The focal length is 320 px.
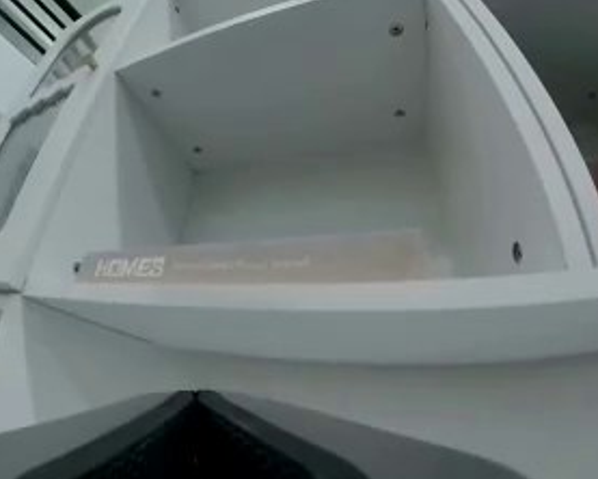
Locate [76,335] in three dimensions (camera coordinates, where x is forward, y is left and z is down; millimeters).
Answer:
(282, 226, 107)

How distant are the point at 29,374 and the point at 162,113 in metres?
0.412

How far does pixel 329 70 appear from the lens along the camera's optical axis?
0.426m

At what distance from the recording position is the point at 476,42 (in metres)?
0.267

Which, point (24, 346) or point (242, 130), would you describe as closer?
point (24, 346)

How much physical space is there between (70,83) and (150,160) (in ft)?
0.597

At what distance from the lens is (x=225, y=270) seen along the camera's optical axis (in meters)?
0.233

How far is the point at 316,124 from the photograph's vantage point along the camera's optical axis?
1.677 ft

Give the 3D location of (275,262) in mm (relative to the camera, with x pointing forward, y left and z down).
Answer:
(228, 16, 16)

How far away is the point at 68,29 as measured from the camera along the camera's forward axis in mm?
557

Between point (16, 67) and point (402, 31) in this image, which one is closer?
point (402, 31)

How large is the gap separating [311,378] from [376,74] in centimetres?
41.9

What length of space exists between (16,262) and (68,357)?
0.112 meters

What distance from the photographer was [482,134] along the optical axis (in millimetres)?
297

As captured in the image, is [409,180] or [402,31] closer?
[402,31]

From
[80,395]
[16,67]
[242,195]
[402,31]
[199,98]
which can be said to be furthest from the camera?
[16,67]

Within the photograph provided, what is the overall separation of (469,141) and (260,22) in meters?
0.276

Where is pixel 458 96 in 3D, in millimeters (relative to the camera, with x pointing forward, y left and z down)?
(335, -177, -147)

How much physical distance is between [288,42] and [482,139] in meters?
0.256

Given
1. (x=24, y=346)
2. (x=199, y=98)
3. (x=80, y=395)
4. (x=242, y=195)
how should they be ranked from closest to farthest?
(x=24, y=346), (x=80, y=395), (x=199, y=98), (x=242, y=195)

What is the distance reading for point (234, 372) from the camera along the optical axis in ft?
1.466

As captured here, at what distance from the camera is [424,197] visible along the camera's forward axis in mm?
483

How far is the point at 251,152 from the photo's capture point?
22.04 inches
